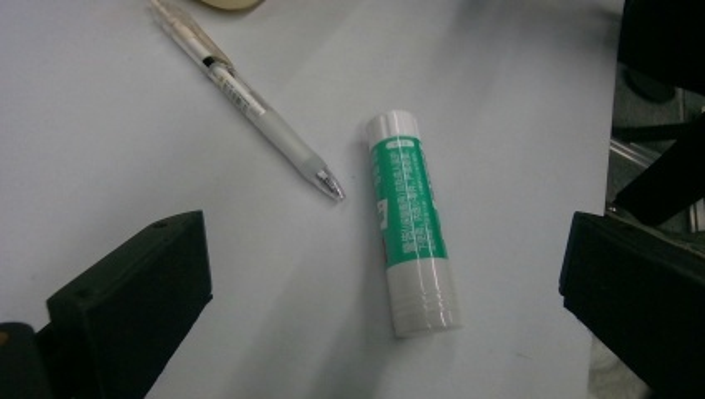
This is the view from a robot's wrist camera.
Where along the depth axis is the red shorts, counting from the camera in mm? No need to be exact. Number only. Not in the image.
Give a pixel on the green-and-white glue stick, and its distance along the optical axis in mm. (x=411, y=225), 142 millimeters
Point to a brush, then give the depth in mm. Can't see any brush.
